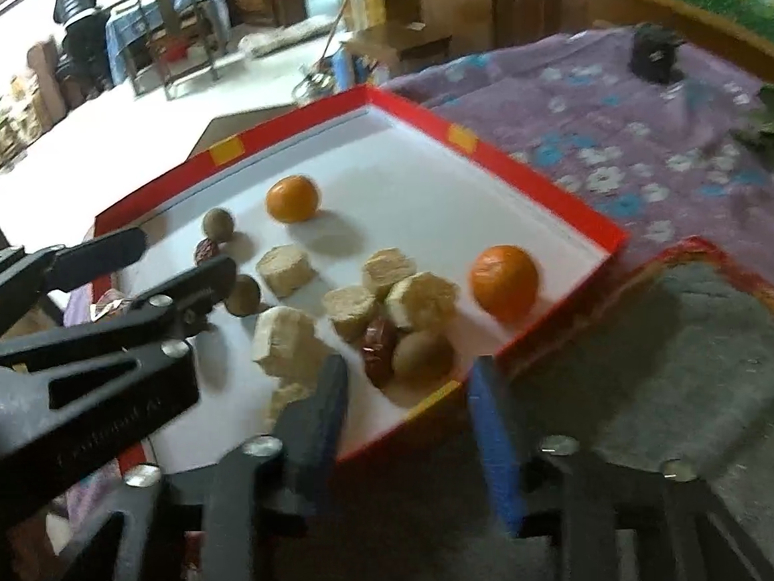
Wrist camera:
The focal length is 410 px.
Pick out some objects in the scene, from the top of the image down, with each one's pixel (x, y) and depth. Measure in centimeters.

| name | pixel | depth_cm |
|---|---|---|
| small black object | [653, 58] | 36.3 |
| brown round fruit | [293, 199] | 23.1 |
| brown round fruit | [218, 224] | 23.5 |
| beige food chunk | [385, 268] | 20.0 |
| beige food chunk | [285, 269] | 20.3 |
| brown round fruit | [504, 280] | 17.5 |
| beige food chunk | [423, 301] | 17.9 |
| beige food chunk | [350, 309] | 18.4 |
| brown round fruit | [380, 339] | 17.5 |
| beige food chunk | [285, 345] | 16.4 |
| brown round fruit | [423, 356] | 16.3 |
| beige food chunk | [285, 394] | 15.4 |

